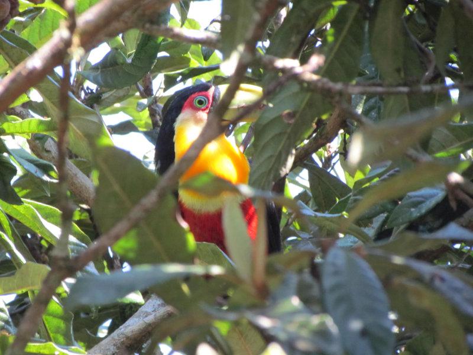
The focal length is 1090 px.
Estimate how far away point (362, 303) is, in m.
0.60
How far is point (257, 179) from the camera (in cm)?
76.0
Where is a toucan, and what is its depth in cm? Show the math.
Location: (210, 161)
Opposite edges: (174, 93), (269, 252)
Apparent size = sqrt((269 - 174)^2 + (252 - 93)^2) = 185 px
Actual size ≈ 19.0 cm
Depth = focal length * actual size / apparent size = 1090 * 19.0 / 185 = 111.9 cm
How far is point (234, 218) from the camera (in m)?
0.64
